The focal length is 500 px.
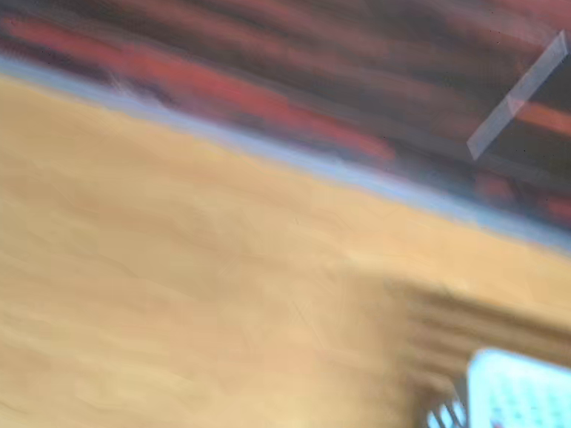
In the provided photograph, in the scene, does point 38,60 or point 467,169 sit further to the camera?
point 467,169

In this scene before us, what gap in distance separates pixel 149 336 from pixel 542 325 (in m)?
0.310

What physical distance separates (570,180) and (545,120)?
7.2 cm

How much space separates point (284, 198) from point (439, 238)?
0.138 m

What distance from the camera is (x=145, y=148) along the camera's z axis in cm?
39.2

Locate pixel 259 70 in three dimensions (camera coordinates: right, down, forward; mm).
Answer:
(-21, -104, 390)

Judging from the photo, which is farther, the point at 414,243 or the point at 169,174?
the point at 414,243

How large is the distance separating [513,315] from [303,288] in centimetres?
17.6

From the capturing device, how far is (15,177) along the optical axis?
345mm

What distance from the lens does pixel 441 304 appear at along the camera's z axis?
395 millimetres

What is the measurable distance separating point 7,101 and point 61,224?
4.66 inches

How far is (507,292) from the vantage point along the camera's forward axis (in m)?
0.422

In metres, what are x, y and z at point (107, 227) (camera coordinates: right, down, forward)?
(-0.127, 0.010, 0.345)

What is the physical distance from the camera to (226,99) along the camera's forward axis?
16.30 inches

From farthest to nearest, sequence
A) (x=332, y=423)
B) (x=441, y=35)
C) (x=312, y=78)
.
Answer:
1. (x=312, y=78)
2. (x=441, y=35)
3. (x=332, y=423)

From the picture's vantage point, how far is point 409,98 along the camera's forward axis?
15.66 inches

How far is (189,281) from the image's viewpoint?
341mm

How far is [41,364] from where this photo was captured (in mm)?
284

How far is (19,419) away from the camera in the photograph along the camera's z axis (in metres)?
0.266

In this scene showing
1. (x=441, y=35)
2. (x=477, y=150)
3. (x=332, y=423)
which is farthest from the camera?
(x=477, y=150)

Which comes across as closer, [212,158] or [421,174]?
[212,158]

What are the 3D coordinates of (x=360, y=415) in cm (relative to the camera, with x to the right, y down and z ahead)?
(4.8, 12.3, 32.6)

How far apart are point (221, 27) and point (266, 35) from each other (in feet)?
0.112
